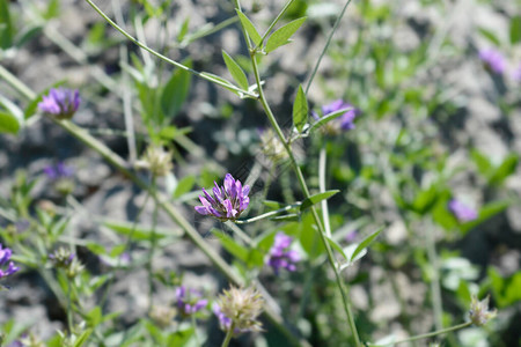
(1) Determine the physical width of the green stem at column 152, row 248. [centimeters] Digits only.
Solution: 0.2
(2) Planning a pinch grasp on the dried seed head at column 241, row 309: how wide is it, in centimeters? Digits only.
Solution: 1.9
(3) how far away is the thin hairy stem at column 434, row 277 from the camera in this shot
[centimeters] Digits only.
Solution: 46.1
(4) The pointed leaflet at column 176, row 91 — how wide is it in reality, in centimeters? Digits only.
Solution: 1.2
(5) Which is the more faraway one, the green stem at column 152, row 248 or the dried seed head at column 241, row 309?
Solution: green stem
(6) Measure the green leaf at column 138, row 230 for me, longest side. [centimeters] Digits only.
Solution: 3.8
